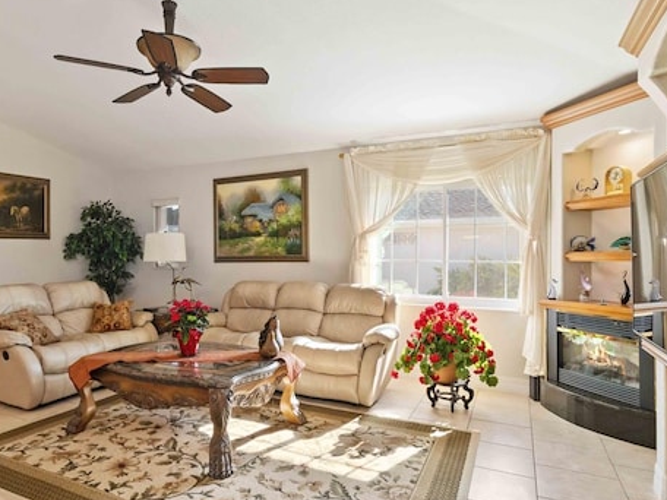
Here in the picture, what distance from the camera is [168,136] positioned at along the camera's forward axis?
4903 millimetres

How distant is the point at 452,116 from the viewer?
160 inches

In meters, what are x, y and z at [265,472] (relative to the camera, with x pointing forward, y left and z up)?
(2.44, 0.39, -1.28)

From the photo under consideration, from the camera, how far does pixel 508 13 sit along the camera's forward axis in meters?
2.69

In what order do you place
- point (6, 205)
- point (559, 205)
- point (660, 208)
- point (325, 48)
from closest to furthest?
point (660, 208), point (325, 48), point (559, 205), point (6, 205)

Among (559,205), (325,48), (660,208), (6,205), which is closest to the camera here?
(660,208)

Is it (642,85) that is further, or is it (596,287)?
(596,287)

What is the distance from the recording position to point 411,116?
4.10 metres

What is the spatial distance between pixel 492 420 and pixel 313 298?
1.93 meters

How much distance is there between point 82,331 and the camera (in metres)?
4.38

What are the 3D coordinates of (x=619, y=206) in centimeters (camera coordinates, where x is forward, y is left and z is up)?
(357, -215, 32)

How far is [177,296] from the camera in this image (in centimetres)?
564

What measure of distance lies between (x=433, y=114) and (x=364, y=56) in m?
1.08

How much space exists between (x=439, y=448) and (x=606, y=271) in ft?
6.85

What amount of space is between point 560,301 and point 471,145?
162 centimetres

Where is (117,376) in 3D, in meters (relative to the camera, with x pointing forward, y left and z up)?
(2.72, 1.42, -0.83)

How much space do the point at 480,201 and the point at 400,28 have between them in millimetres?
2070

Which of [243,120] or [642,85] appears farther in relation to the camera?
[243,120]

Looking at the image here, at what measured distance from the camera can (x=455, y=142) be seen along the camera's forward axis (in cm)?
436

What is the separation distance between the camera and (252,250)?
5242mm

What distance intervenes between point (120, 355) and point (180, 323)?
48cm

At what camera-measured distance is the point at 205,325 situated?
3053 mm

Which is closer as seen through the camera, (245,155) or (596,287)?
(596,287)
